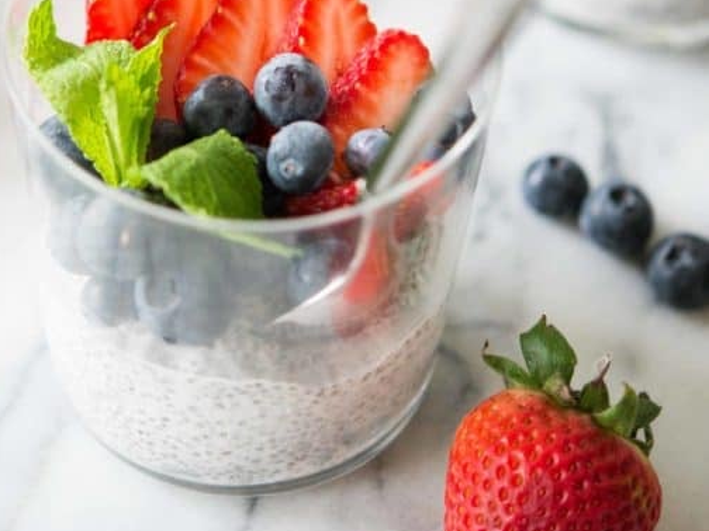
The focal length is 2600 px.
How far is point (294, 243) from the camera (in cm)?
42.4
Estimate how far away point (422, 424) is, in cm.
48.9
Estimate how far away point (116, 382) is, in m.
0.456
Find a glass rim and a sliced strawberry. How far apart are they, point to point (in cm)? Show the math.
Glass rim: pixel (251, 225), depth ~ 42.0 cm
Sliced strawberry: pixel (183, 4), depth ~ 47.7 cm
Gap in the image plane ~ 3.8 cm
Depth gap = 47.7 - 42.0 = 5.7 cm
Distance = sqrt(gap in the image plane**2 + depth gap**2) = sqrt(3.8**2 + 5.7**2) = 6.9 cm
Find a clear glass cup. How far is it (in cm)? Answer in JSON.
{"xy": [262, 313], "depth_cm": 43.2}
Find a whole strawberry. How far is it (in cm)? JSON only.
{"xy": [546, 495], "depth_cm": 43.5}
